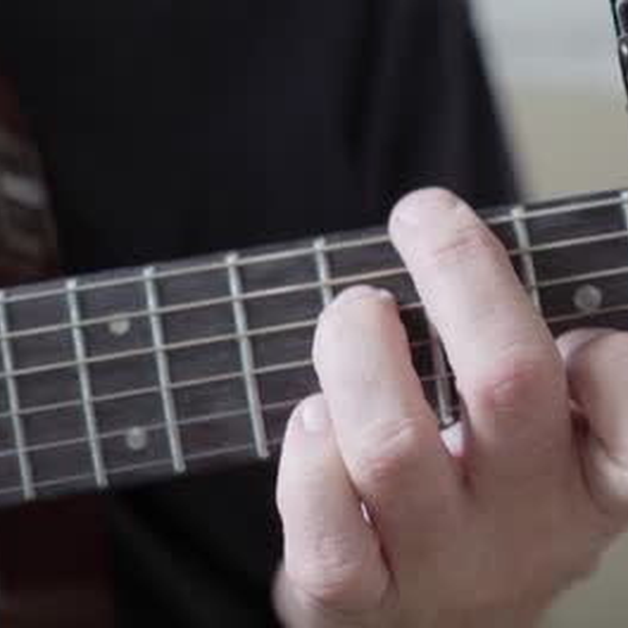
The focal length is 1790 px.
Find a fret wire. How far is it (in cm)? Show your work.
Pixel: (86, 386)
Opposite edges: (70, 281), (101, 486)
Span in the image = sqrt((101 - 70)^2 + (486 - 281)^2) = 207 px
Physical span: about 5.3 cm
Depth = focal length * physical span / span in the image = 1790 * 5.3 / 207 = 45.8 cm
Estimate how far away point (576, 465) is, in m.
0.443
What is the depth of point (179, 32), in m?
0.585
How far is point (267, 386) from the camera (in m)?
0.447
